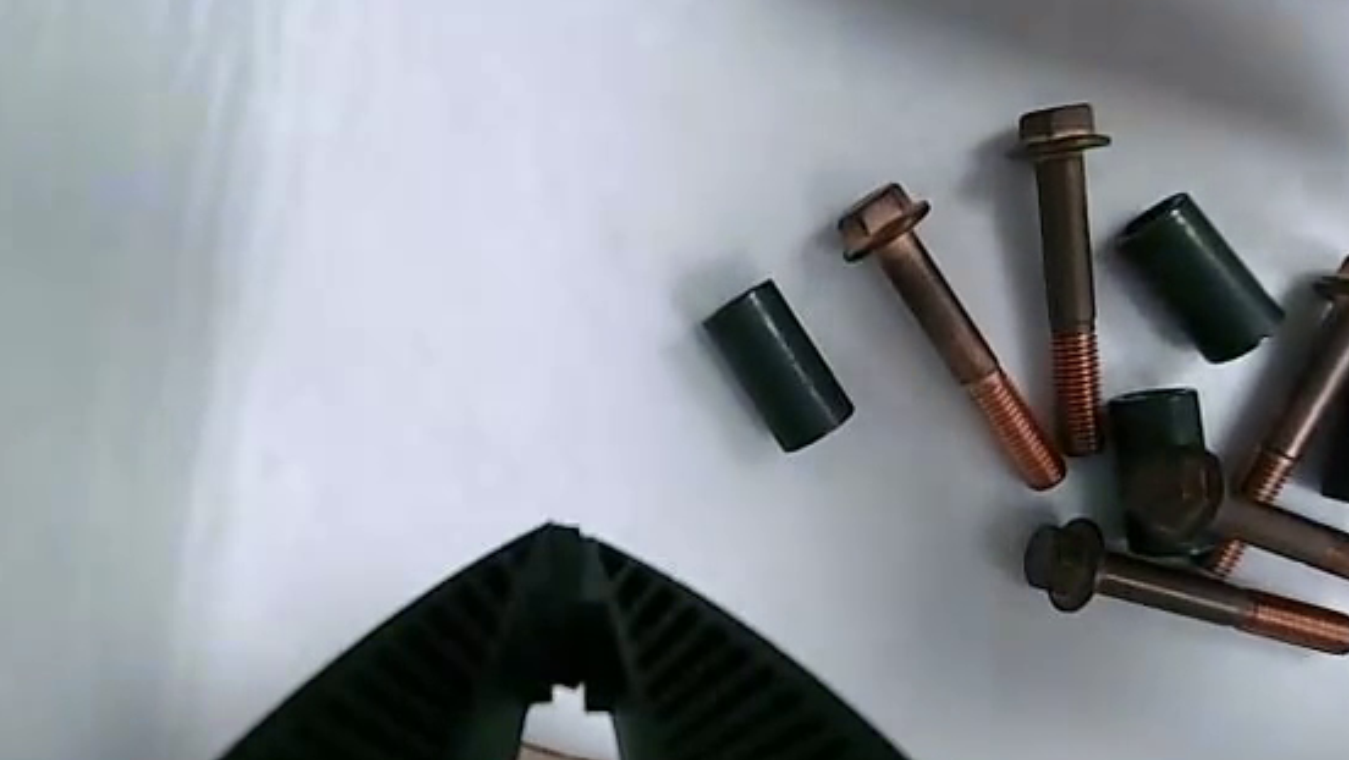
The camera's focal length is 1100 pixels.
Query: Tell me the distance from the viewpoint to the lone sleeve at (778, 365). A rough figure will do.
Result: about 0.22 meters
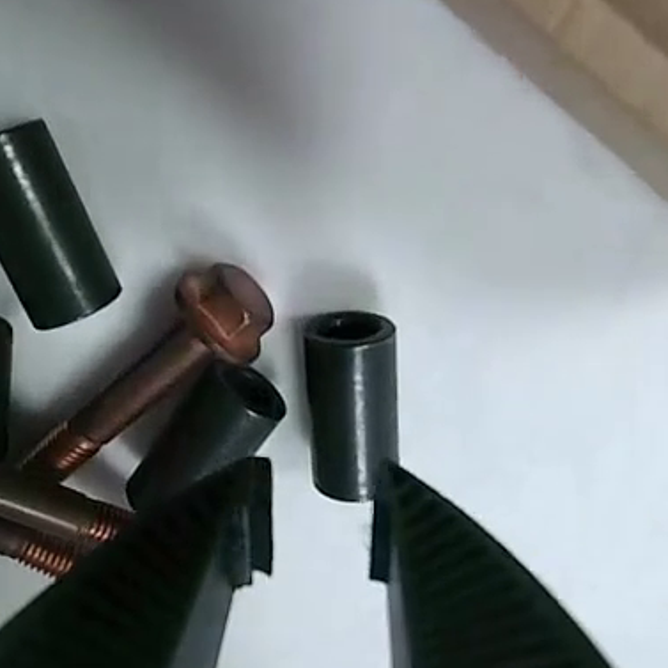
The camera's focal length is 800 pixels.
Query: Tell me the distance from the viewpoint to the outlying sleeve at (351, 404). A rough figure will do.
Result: about 0.14 meters
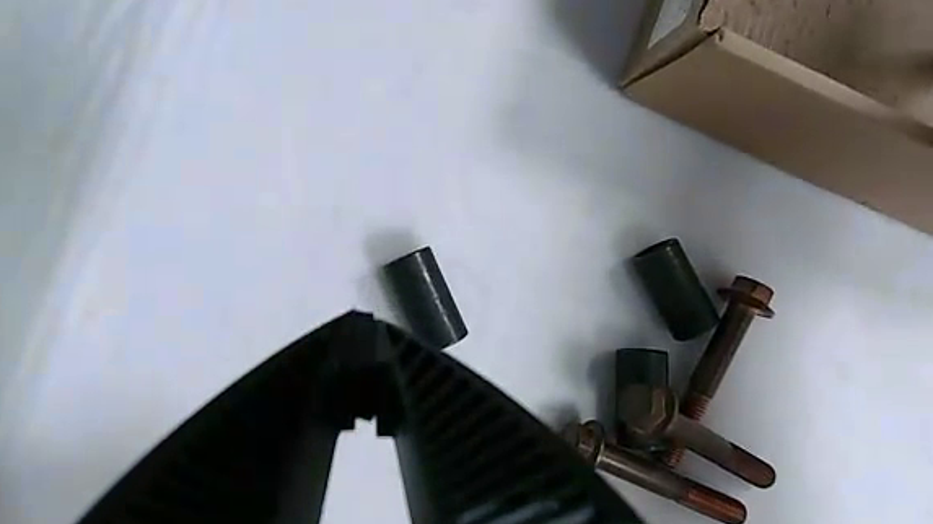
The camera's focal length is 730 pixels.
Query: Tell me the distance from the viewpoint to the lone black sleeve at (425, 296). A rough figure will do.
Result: about 0.24 meters
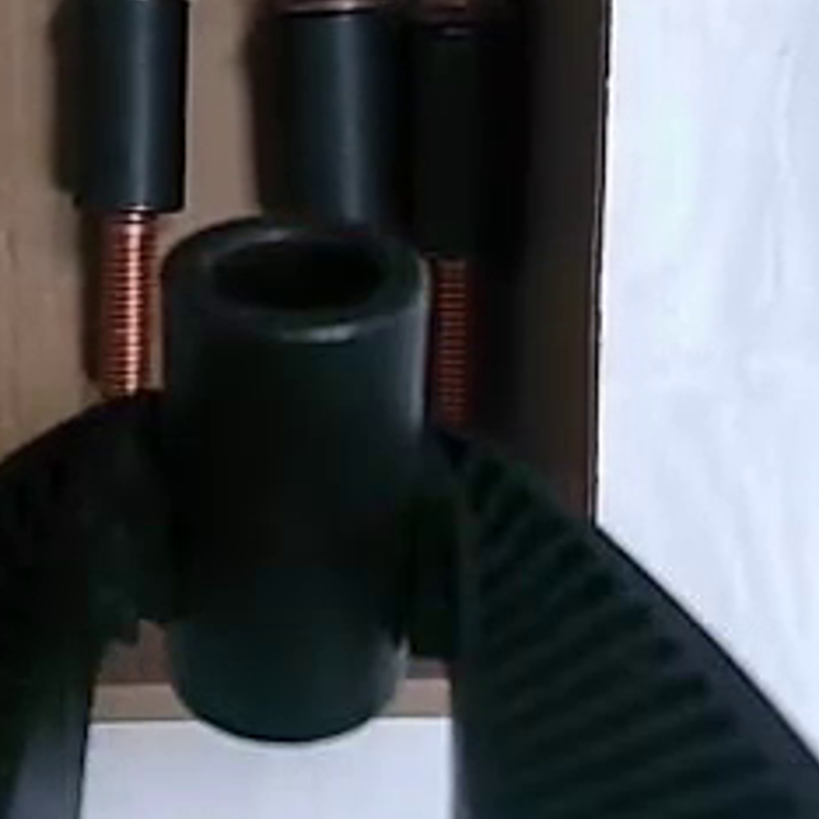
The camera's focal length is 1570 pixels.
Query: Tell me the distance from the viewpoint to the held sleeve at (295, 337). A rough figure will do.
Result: about 0.12 meters
